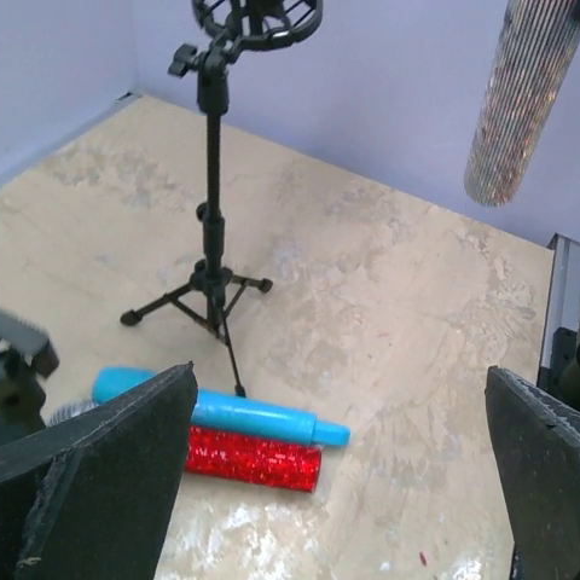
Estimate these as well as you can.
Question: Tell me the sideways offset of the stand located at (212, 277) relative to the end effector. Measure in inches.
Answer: Left 5.4 in

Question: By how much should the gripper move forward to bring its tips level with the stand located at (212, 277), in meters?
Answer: 0.258 m

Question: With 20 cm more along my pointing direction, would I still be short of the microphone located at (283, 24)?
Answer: Yep

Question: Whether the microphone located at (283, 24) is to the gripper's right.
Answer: Nope

